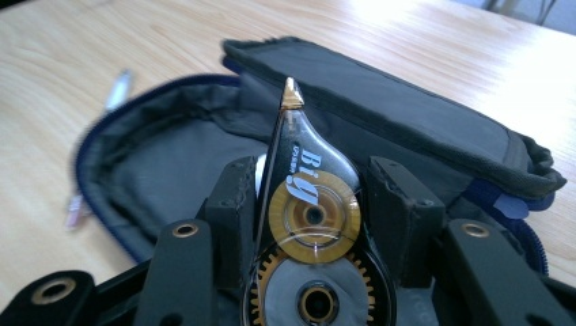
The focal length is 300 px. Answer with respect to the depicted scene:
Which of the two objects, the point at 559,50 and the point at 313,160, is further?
the point at 559,50

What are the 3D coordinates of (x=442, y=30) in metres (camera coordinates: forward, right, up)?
(0.296, 0.157, 0.135)

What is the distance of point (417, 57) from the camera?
0.882 feet

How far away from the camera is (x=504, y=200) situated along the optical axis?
0.133 meters

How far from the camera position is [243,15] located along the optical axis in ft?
1.046

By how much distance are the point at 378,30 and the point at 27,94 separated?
0.325 m

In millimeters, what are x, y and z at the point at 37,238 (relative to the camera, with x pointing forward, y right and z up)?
(170, -145, -43)

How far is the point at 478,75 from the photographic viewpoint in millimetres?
253

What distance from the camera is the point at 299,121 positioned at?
0.096m

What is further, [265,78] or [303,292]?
[265,78]

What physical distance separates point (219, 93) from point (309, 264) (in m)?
0.152

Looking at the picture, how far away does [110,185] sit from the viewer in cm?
15.7

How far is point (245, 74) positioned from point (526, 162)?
167mm

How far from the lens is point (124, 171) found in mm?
170

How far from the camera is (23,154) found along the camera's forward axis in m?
0.208

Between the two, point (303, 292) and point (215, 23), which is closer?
point (303, 292)

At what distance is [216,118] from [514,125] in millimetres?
219
